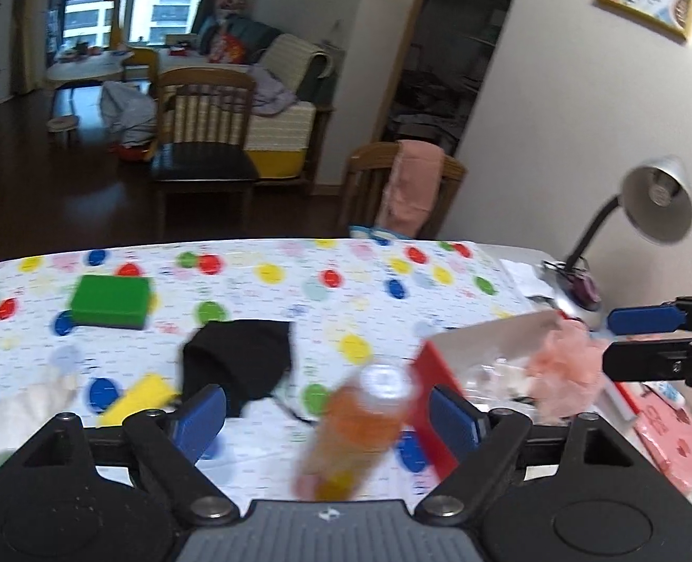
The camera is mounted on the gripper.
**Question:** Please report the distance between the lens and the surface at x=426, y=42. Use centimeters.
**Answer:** Depth: 347.1 cm.

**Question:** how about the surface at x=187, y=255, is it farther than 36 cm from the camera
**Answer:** yes

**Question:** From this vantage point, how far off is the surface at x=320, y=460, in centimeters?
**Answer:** Depth: 29.9 cm.

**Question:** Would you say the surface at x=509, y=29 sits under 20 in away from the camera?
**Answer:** no

